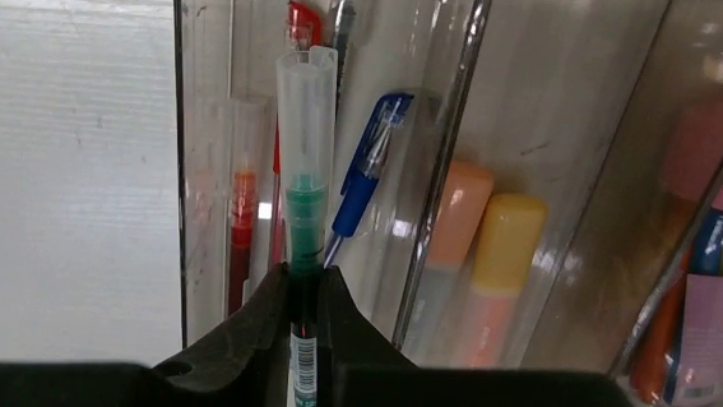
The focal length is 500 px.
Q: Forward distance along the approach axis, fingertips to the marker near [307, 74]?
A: 0.5 in ahead.
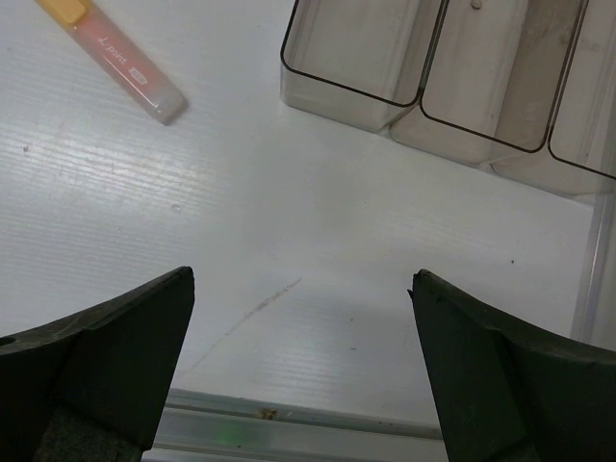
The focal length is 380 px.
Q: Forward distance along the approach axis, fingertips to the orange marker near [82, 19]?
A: 6.2 in ahead.
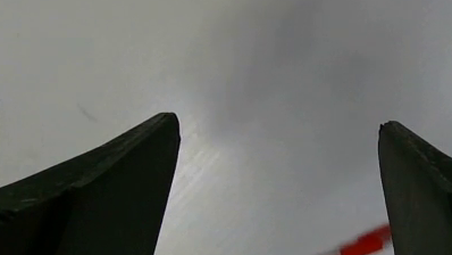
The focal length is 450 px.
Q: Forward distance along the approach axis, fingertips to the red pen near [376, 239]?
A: 1.1 in ahead.
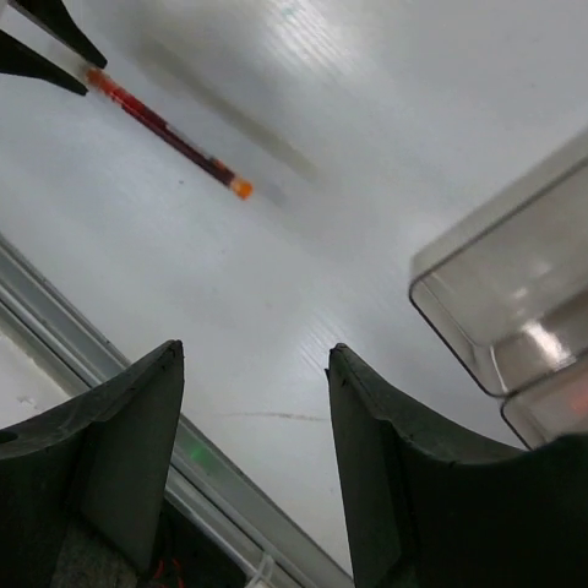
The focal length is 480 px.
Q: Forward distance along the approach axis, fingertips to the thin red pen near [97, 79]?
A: 7.1 in ahead.
